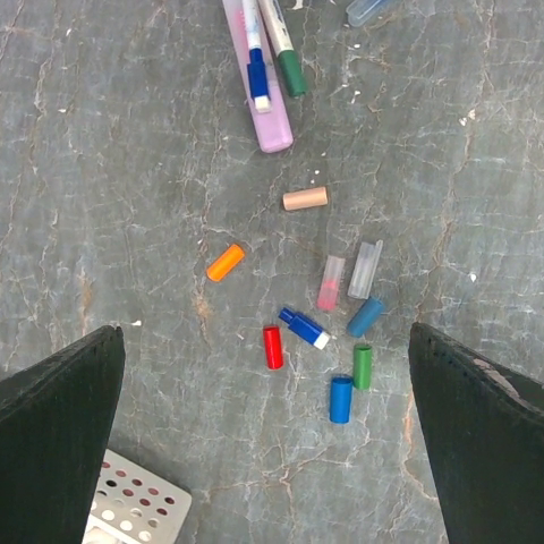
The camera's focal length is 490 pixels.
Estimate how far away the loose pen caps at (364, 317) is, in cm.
34.5
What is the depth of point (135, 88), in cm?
37.1
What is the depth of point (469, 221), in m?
0.34
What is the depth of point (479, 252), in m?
0.34
